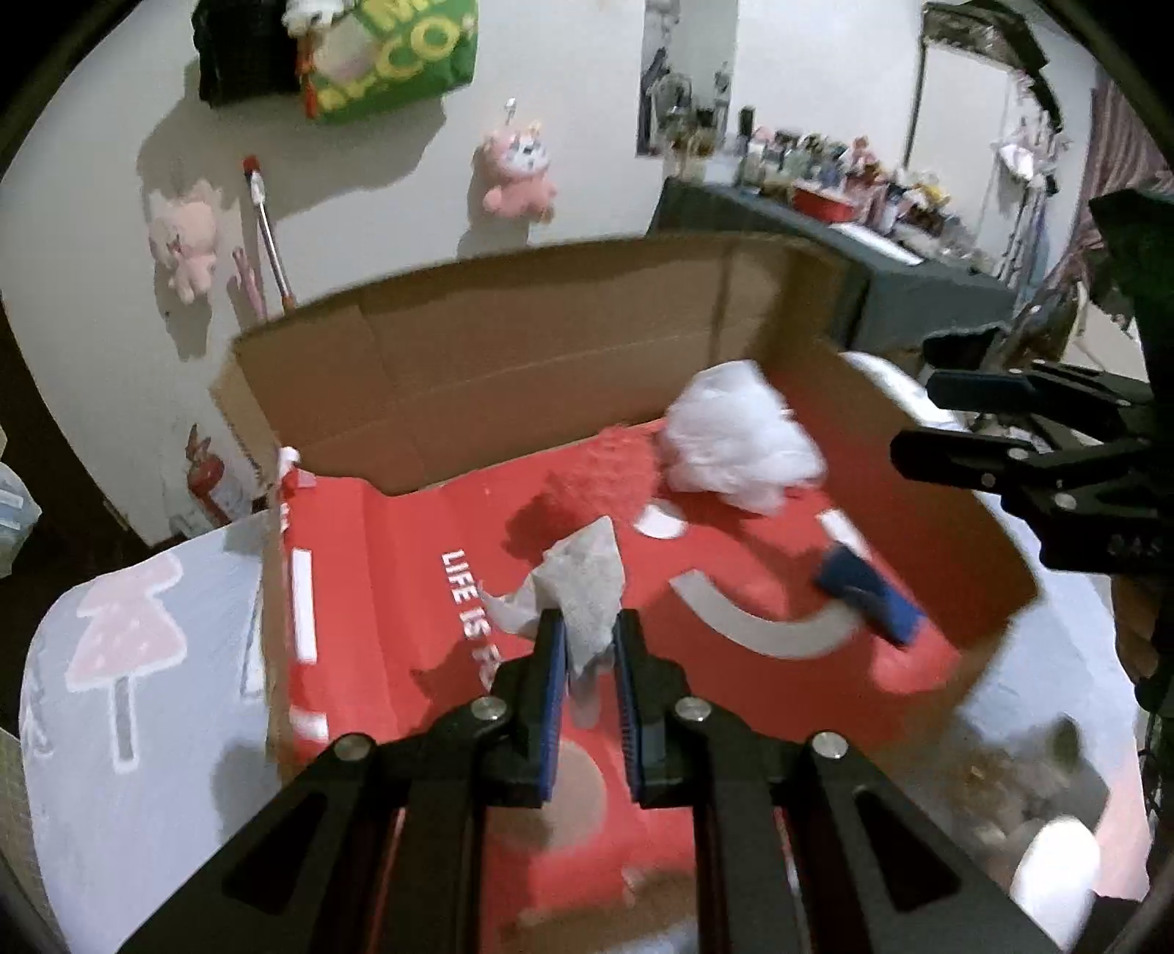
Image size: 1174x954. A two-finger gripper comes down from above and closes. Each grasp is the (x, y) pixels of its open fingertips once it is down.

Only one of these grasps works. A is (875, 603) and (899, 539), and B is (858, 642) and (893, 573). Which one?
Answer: B

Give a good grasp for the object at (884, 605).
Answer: [[853, 627], [889, 578]]

